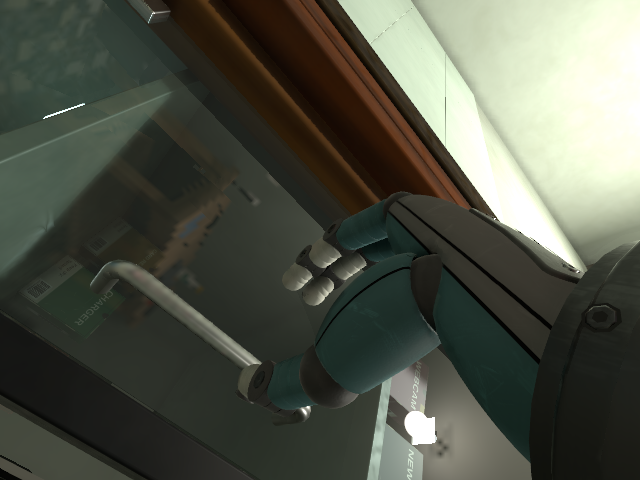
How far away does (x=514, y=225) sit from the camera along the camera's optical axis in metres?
0.803

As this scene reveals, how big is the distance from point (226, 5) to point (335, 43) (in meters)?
0.125

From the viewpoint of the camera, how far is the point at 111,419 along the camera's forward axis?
0.156 meters

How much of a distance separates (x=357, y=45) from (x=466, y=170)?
1.161 feet

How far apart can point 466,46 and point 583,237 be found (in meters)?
1.148

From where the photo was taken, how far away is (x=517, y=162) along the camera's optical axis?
1.580 m

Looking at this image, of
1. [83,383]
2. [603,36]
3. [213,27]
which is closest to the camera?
[83,383]

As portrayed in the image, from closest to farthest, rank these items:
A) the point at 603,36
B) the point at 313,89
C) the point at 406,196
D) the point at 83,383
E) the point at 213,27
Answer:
the point at 406,196 < the point at 83,383 < the point at 213,27 < the point at 313,89 < the point at 603,36

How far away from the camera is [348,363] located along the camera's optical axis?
0.269 ft

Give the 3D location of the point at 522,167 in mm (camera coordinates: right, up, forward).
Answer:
(978, 350, 1587)

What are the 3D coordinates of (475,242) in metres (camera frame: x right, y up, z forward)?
(0.034, -0.001, 0.073)

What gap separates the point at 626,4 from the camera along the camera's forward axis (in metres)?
1.163

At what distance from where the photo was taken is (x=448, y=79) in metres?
1.079

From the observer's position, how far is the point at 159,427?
0.549 feet

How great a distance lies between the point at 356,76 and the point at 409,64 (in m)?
0.409

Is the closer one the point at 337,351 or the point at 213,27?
the point at 337,351

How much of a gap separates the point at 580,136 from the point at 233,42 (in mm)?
1673

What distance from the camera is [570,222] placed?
167.9 cm

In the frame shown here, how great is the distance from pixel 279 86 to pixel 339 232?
0.897ft

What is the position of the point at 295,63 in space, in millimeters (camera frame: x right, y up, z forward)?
(-27, 198, 368)

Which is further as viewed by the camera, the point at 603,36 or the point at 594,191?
the point at 594,191

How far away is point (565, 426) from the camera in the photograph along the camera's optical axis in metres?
0.039
